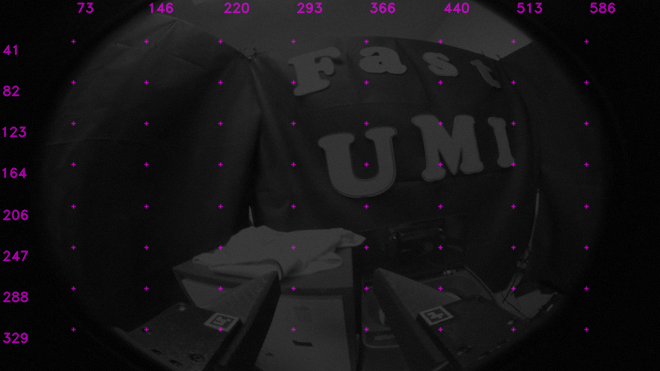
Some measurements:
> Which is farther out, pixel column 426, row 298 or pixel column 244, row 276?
pixel column 244, row 276
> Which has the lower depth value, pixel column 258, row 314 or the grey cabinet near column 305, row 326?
pixel column 258, row 314
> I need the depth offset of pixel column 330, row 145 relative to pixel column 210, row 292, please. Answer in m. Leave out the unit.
0.47
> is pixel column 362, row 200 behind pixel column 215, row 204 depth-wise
Yep.
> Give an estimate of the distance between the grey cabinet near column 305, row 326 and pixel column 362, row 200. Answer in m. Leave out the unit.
0.55
